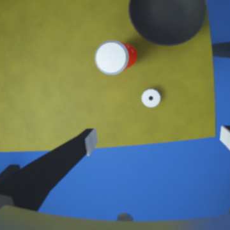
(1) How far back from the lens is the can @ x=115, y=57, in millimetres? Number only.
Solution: 279
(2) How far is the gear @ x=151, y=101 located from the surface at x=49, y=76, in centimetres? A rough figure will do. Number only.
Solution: 25
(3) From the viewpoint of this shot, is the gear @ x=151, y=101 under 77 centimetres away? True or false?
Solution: True.
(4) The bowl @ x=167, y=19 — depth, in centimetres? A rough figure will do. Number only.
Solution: 36
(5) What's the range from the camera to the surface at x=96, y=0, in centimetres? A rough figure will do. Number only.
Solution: 38
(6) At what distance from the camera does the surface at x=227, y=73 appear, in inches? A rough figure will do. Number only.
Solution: 45
